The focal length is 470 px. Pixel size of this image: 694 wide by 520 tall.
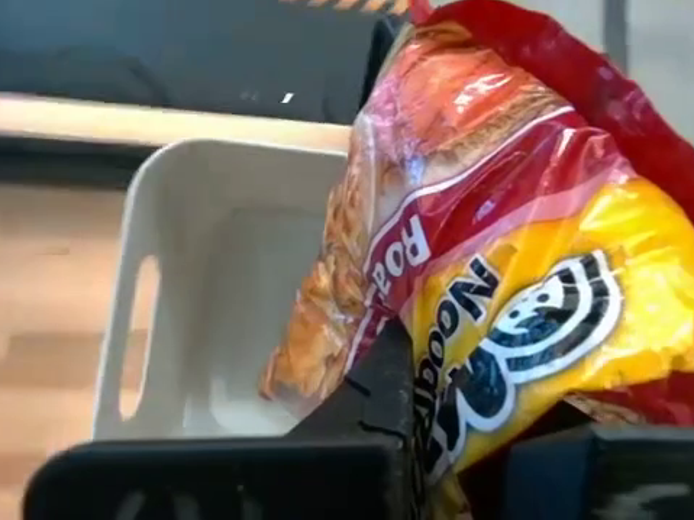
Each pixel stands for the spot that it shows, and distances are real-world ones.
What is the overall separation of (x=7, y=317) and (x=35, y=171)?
0.07m

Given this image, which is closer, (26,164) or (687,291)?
(687,291)

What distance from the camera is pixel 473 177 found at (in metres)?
0.08

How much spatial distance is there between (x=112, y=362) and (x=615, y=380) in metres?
0.14

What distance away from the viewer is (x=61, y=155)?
22.1cm

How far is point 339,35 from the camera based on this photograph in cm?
26.0

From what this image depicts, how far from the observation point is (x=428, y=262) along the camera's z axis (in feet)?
0.28

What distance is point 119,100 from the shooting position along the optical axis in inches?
9.84

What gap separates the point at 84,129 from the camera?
0.23 metres

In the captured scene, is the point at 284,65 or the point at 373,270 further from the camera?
the point at 284,65

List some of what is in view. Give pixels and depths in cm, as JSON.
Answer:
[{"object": "red-and-yellow noodle packet", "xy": [531, 274], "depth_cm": 7.2}]

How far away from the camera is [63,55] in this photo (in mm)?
254

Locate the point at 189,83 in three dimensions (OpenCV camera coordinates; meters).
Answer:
(-0.083, -0.094, 0.255)

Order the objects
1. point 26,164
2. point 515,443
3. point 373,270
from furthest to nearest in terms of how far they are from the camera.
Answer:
point 26,164
point 373,270
point 515,443

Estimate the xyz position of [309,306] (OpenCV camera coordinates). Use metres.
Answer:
(-0.010, 0.013, 0.128)

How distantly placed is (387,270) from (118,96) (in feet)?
0.71

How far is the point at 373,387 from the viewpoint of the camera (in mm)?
72
